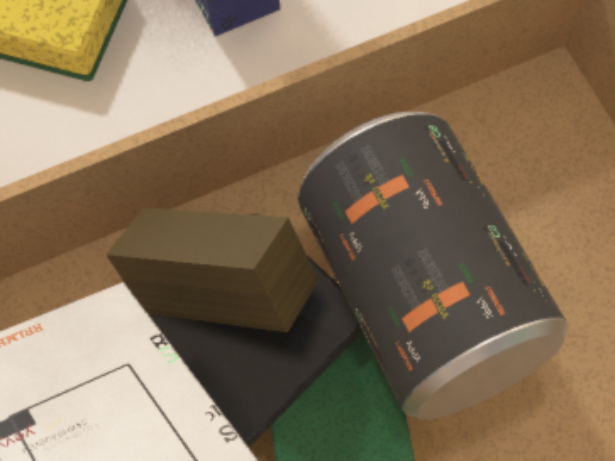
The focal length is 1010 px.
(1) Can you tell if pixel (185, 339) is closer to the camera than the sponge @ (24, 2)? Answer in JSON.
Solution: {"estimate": true}
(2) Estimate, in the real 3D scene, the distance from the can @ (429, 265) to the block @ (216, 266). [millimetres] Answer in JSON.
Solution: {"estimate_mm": 83}
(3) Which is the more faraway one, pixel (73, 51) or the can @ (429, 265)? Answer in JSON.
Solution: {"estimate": "pixel (73, 51)"}
